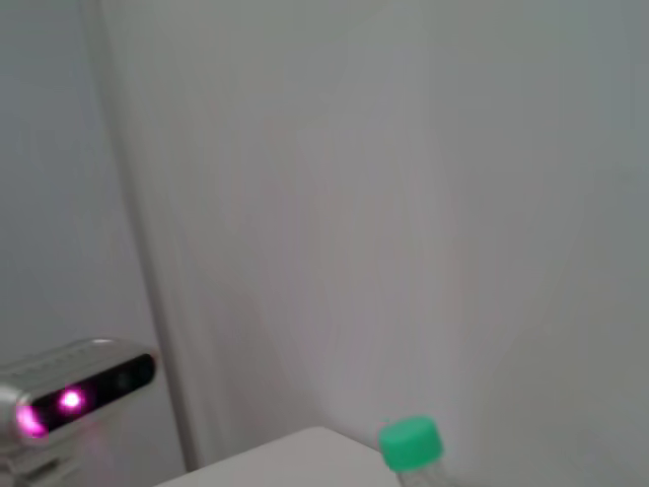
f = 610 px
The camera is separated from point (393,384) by 70.3 centimetres.
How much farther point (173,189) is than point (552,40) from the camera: 63.4 centimetres.
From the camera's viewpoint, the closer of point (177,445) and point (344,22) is point (344,22).
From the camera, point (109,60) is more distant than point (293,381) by 30.8 centimetres.
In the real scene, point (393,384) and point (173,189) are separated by 58.4 centimetres, point to point.
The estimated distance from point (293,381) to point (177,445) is 51.9 centimetres.
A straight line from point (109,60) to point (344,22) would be 72.9 centimetres long.
